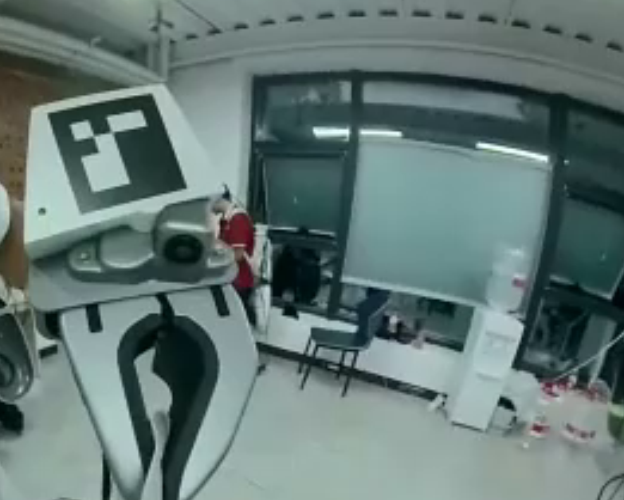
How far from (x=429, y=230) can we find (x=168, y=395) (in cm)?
254.9

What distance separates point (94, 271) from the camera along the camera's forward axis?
0.15 m

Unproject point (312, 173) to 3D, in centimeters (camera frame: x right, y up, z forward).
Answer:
(1.4, 69.7, 360.6)

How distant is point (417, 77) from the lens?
3.34 meters

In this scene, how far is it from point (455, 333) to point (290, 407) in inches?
68.08

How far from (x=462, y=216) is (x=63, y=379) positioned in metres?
3.51

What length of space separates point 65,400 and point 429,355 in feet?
9.48

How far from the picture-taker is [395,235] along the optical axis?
136.74 inches

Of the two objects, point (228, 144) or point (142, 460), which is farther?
point (228, 144)

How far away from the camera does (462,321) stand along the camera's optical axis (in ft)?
11.17

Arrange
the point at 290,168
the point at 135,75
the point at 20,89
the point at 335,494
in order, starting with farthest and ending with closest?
the point at 290,168 → the point at 135,75 → the point at 20,89 → the point at 335,494

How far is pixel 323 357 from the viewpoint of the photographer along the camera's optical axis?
3.32 meters

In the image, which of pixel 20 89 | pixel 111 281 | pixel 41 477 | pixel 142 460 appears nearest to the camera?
pixel 142 460

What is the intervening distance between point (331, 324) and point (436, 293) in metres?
0.96

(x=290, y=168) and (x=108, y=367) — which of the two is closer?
(x=108, y=367)

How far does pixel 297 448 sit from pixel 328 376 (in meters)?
1.15

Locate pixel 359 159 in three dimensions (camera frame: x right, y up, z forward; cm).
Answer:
(43.0, 78.8, 349.9)

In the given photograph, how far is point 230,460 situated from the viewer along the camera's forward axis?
1751 mm

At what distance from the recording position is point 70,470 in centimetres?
128.5

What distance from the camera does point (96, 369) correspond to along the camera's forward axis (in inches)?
5.18

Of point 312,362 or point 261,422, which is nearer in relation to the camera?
point 261,422

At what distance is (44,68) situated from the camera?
2398mm

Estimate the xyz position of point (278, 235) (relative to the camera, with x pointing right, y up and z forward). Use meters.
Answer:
(-0.318, 0.143, 3.732)
